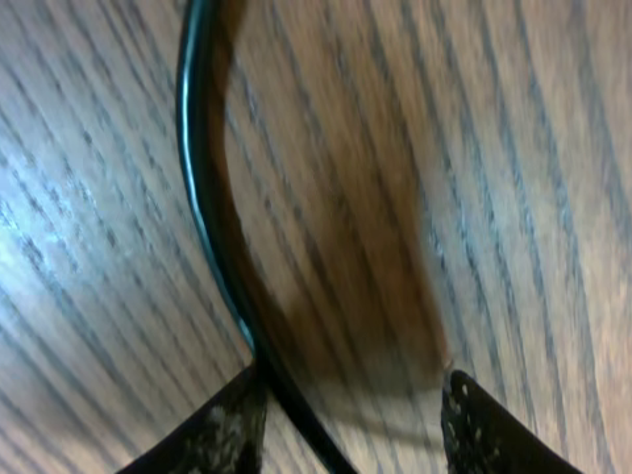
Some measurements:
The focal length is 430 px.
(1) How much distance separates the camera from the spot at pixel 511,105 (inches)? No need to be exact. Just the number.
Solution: 3
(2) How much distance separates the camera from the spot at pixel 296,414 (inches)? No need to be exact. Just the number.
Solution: 4
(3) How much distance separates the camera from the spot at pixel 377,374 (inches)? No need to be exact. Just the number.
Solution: 4
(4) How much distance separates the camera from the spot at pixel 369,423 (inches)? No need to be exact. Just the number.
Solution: 4
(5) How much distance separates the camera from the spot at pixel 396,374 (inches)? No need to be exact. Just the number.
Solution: 4
